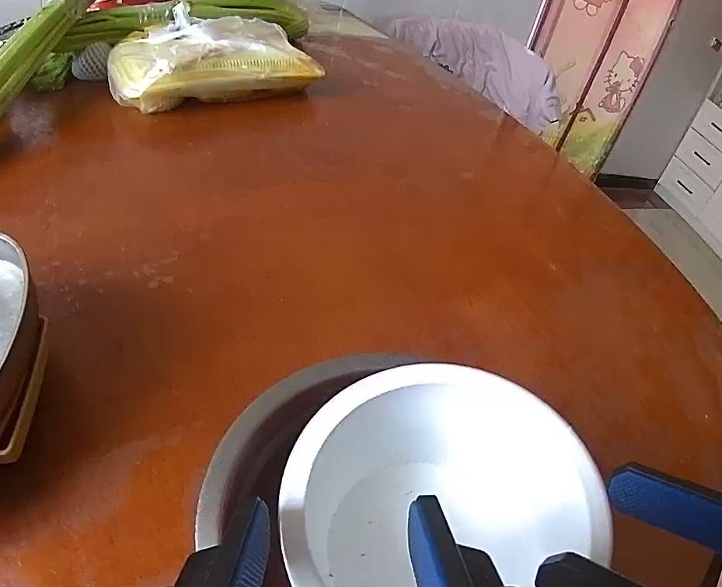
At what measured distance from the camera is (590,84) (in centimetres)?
179.6

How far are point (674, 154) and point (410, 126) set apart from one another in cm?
293.9

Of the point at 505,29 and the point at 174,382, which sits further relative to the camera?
the point at 505,29

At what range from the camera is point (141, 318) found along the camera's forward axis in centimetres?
23.7

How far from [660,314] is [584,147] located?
2.09 meters

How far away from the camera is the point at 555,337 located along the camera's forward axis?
292 millimetres

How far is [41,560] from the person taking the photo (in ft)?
0.45

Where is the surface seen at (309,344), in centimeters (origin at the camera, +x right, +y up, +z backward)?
(-2.7, -2.6, -24.7)

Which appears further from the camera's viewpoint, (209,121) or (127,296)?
(209,121)

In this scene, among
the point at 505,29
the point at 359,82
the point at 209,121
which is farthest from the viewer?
the point at 505,29

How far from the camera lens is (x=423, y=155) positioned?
44.0 centimetres

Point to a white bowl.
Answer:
[449, 528]

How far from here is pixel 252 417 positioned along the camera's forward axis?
160 millimetres

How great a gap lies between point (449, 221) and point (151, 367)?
0.24 meters

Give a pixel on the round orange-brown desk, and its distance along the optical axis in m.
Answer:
(348, 248), 0.311 m

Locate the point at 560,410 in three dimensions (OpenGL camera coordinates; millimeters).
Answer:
(114, -63, -249)

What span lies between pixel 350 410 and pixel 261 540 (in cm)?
5.3

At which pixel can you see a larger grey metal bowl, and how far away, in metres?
(231, 466), 0.144 metres

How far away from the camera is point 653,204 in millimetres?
2621

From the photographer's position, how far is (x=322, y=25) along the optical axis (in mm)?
798
